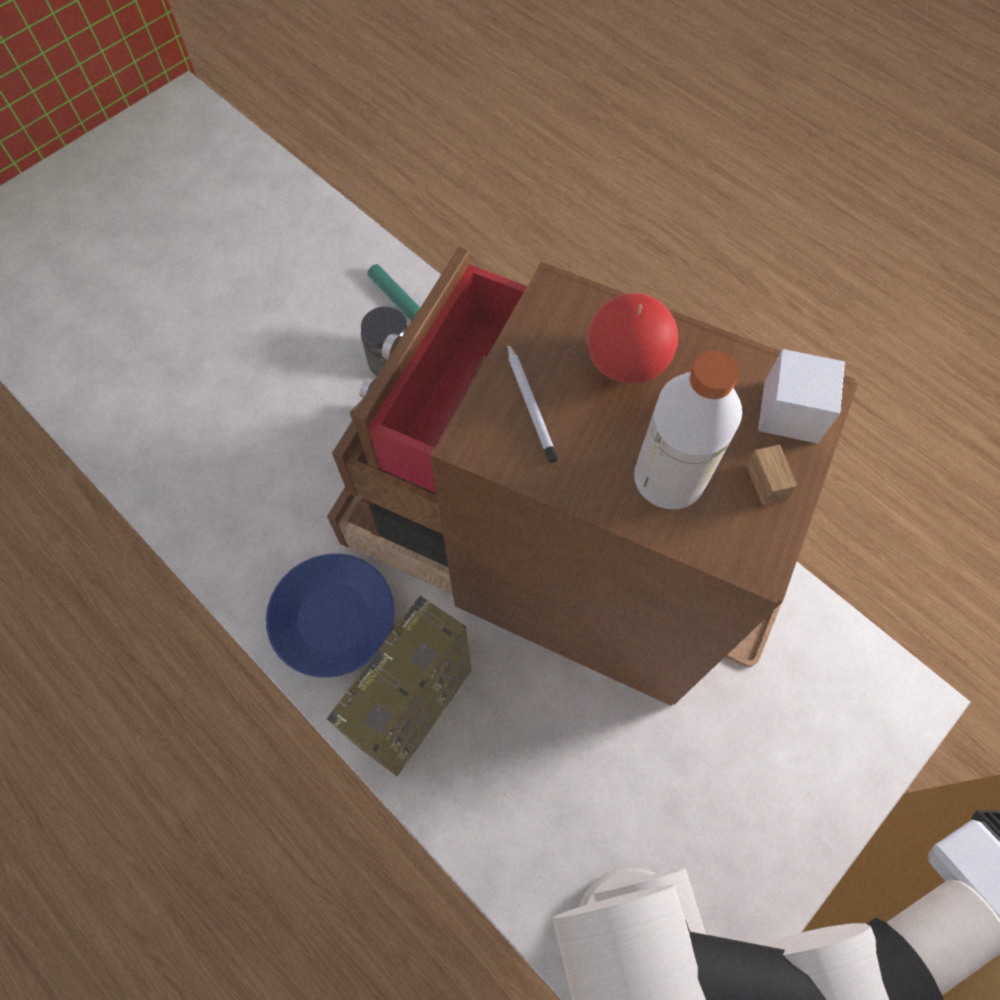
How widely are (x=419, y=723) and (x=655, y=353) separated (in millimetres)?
507

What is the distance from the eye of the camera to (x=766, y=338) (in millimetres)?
2178

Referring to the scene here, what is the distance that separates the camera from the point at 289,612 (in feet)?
3.548

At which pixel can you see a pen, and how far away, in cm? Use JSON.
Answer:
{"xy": [532, 406], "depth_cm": 70.9}

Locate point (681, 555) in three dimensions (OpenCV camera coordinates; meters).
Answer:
(0.145, 0.044, 0.662)

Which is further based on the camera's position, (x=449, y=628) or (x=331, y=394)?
(x=331, y=394)

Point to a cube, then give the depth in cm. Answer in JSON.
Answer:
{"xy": [801, 396], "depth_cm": 66.4}

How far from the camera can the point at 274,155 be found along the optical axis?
142.6 cm

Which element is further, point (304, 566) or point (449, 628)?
point (304, 566)

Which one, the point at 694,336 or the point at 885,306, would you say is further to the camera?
the point at 885,306

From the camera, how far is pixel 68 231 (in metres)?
1.355

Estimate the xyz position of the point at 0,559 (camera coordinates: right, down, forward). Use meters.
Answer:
(-1.159, 0.138, 1.918)

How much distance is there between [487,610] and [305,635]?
9.53 inches

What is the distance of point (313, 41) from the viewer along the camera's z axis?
2645 mm

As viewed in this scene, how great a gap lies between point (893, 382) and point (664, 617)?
164.2 centimetres

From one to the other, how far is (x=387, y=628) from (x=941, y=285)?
1.948m

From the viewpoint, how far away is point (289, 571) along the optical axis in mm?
1089

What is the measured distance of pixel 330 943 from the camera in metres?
1.596

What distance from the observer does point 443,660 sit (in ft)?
2.829
